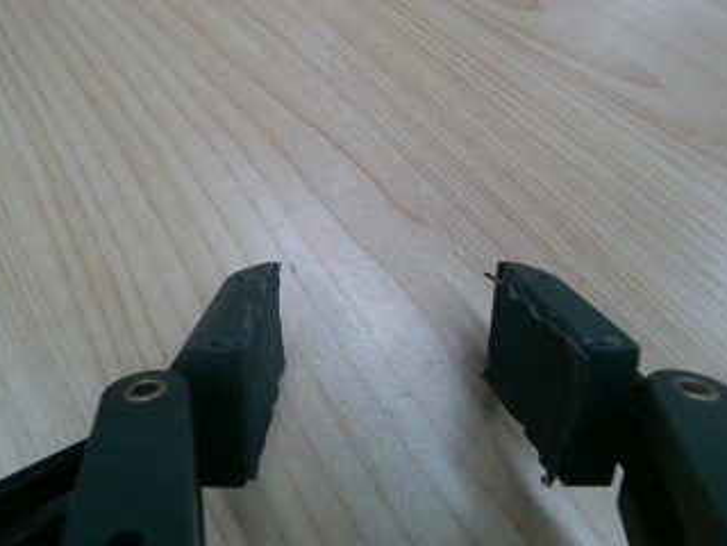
- estimated depth of the spot at pixel 398,171: 137 mm.
- real distance the spot at pixel 598,92 to the spot at pixel 398,171: 71 mm.
- the spot at pixel 714,253 camera distance: 126 mm.
- measured depth of the spot at pixel 73,258: 121 mm.
- the spot at pixel 51,158 camera distance: 137 mm.
- range to the spot at pixel 419,260: 123 mm.
